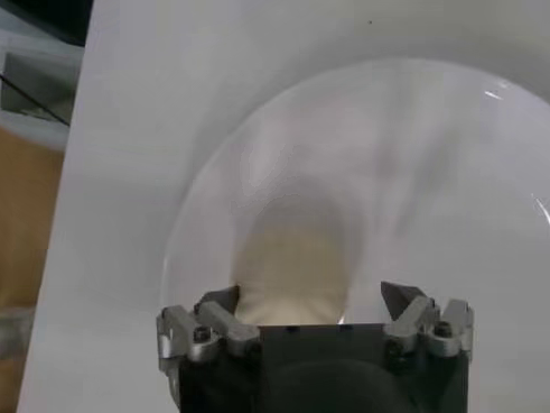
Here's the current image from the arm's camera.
- point-to-point distance the spot at pixel (249, 342)–the baozi at (299, 264): 10.9 cm
- camera range to the baozi at (299, 264): 25.1 cm
- depth at the spot at pixel (238, 28): 27.2 cm
